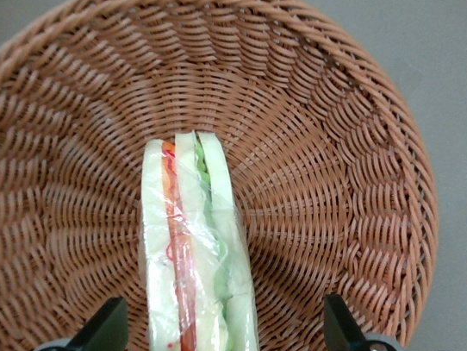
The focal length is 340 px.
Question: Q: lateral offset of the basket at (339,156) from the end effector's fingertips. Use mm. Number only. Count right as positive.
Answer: +77

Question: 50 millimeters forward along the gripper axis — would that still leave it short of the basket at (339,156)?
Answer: yep

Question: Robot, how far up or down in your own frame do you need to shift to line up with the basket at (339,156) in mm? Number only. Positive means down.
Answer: -55

